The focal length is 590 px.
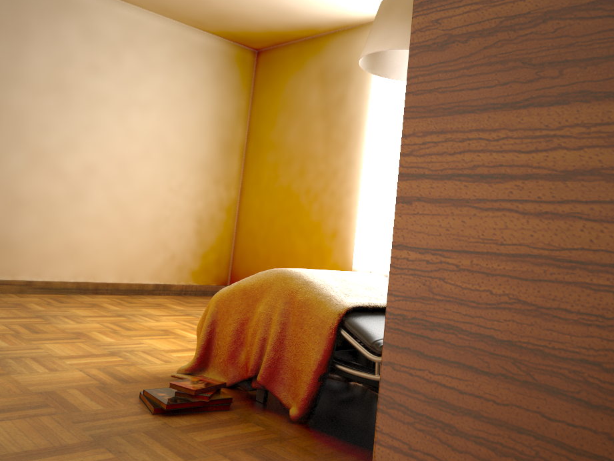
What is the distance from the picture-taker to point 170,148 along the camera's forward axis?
531cm

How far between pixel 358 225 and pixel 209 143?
186 centimetres

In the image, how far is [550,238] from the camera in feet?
0.65

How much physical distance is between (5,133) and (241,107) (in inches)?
85.8

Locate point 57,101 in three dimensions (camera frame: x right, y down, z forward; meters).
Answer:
(-1.97, -1.02, 4.62)

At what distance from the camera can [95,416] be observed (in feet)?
6.51

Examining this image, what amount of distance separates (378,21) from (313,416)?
1.58 metres

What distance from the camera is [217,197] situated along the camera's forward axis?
224 inches

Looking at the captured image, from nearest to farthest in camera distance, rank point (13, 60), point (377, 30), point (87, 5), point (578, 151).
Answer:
point (578, 151)
point (377, 30)
point (13, 60)
point (87, 5)

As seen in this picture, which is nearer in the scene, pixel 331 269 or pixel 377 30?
pixel 377 30

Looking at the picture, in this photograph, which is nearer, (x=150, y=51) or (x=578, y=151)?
(x=578, y=151)

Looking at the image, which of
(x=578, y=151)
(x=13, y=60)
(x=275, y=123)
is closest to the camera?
(x=578, y=151)

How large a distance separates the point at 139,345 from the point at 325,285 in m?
1.35

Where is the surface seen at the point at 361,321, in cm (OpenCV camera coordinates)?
(19, 32, 211)

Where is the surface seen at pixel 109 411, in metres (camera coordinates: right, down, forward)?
(-0.66, 0.60, 2.05)

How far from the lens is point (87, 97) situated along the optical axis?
477 centimetres

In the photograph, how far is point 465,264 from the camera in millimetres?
221

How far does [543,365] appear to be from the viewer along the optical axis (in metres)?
0.20

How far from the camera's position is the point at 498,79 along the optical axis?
0.71ft

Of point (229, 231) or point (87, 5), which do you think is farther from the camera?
point (229, 231)

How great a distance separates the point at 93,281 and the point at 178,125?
5.07ft

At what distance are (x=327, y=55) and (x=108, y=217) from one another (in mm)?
2341

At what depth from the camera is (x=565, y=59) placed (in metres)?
0.20
